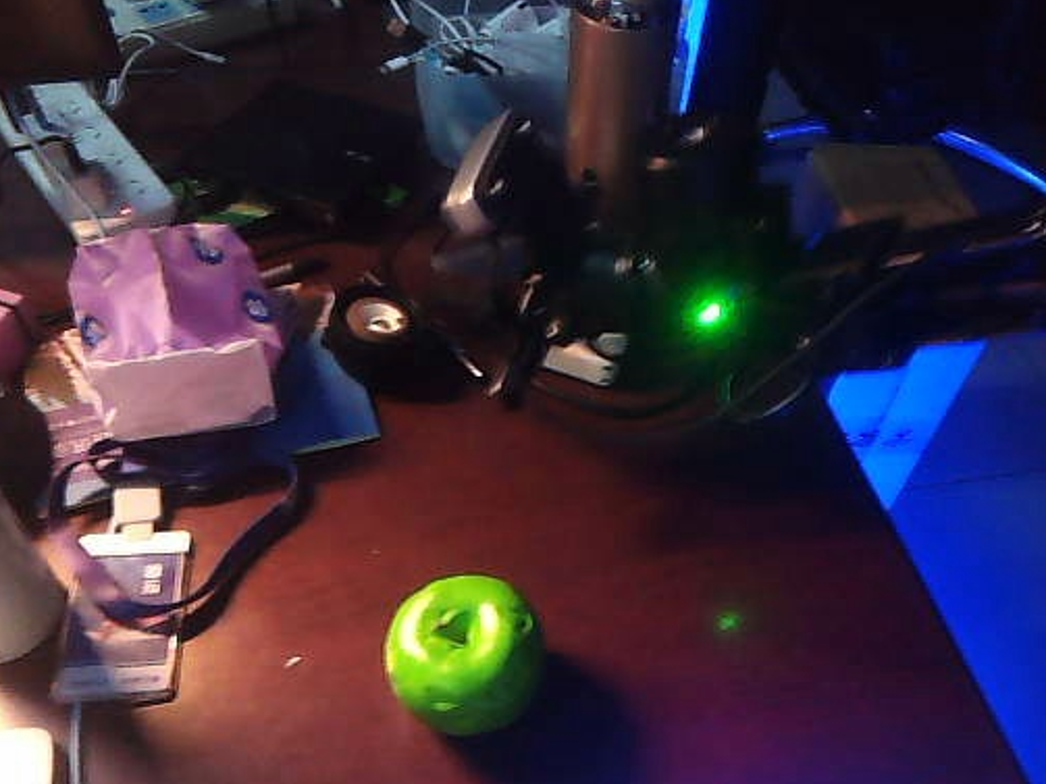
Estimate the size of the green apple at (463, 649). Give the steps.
Real size ≈ 8.0 cm
Edge pixels: (463, 575), (463, 735)
Size in pixels = 735 - 575 = 160 px
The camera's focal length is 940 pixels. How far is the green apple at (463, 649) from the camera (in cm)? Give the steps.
Depth = focal length · real size / size in pixels = 940 · 8.0 / 160 = 47.0 cm
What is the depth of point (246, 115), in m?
0.781
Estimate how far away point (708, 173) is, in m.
0.455
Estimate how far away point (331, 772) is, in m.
0.492
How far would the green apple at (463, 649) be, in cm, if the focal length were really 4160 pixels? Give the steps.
Depth = focal length · real size / size in pixels = 4160 · 8.0 / 160 = 208.0 cm
